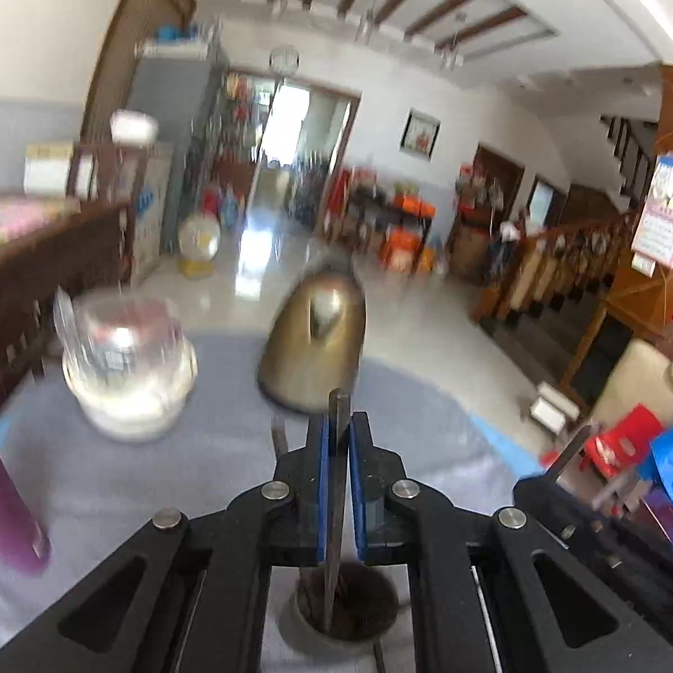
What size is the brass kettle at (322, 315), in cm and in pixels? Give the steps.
Actual span: about 22.7 cm
Endpoints: (296, 410), (338, 262)
Span in pixels = sqrt((338 - 296)^2 + (410 - 262)^2) = 154 px
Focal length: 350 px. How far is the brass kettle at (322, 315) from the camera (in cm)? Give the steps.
Depth = focal length * actual span / span in pixels = 350 * 22.7 / 154 = 51.6 cm
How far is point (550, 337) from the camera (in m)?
2.55
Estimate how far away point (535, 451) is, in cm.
155.2
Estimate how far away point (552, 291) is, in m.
2.93
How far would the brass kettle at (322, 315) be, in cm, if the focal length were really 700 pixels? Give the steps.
Depth = focal length * actual span / span in pixels = 700 * 22.7 / 154 = 103.2 cm
